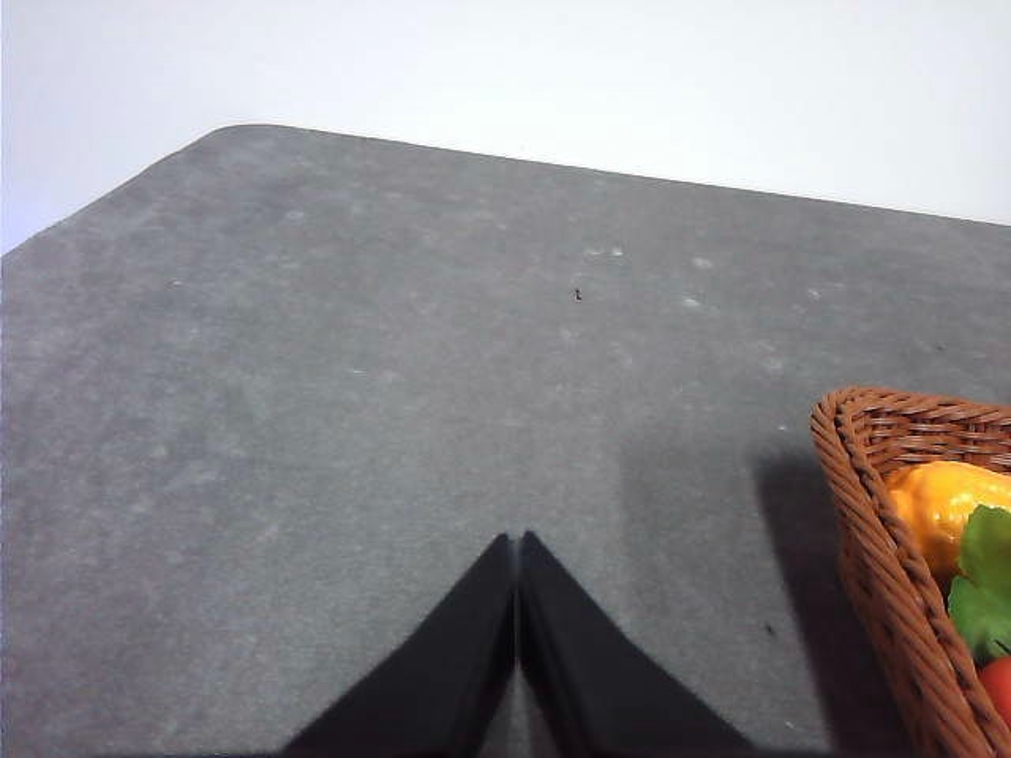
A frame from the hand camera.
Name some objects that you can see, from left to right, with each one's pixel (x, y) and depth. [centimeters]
- brown wicker basket: [861, 435], 29.1 cm
- yellow bell pepper: [935, 499], 25.5 cm

